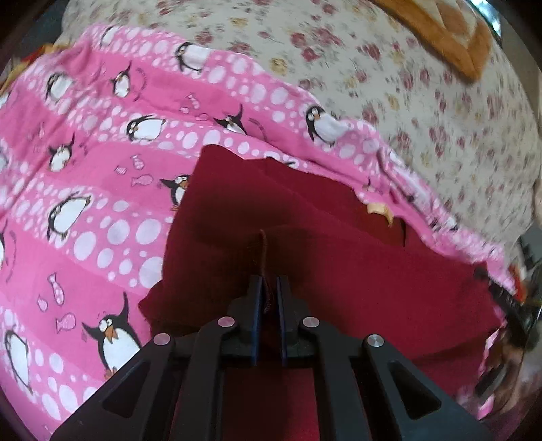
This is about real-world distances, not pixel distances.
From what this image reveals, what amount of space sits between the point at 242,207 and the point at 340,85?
0.218m

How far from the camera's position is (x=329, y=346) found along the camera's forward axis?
0.206 ft

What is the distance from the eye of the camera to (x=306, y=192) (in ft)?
0.703

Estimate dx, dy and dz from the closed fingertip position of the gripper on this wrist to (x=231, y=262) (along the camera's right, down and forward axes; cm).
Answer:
(-2.5, -1.3, 0.0)

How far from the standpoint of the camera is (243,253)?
0.135m

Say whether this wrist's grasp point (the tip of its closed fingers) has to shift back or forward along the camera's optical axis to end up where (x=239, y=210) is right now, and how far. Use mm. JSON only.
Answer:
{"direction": "forward", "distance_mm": 22}

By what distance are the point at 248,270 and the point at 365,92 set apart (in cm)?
27.4

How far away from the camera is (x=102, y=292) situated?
4.01 inches

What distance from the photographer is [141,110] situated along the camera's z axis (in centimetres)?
20.4

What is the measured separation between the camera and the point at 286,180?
0.693 ft

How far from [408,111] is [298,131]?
0.624ft

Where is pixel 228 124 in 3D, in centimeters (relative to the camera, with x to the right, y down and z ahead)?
(-5.4, -13.0, 23.7)

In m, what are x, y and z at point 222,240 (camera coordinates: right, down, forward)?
(-0.033, 0.009, 0.137)

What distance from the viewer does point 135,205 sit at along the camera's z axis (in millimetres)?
146

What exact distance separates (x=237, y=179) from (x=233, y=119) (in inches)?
4.63

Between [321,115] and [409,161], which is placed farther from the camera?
[409,161]

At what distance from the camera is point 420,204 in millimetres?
260

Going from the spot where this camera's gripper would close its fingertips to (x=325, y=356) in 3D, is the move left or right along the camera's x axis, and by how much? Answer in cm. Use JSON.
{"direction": "right", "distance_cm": 1.8}

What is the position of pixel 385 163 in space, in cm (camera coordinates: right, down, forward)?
(15.4, -8.6, 24.2)

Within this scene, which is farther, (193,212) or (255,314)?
(193,212)

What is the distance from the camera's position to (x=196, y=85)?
0.202 metres

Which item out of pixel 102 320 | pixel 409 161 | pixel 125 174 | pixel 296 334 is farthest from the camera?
pixel 409 161

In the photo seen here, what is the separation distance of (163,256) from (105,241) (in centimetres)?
5.0

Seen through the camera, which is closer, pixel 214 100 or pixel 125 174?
pixel 125 174

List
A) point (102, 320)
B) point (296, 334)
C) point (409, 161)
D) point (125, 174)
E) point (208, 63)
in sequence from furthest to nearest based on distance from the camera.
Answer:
point (409, 161)
point (208, 63)
point (125, 174)
point (102, 320)
point (296, 334)

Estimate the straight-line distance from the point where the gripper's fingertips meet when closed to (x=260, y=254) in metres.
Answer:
0.019

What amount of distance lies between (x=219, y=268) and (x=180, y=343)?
0.063m
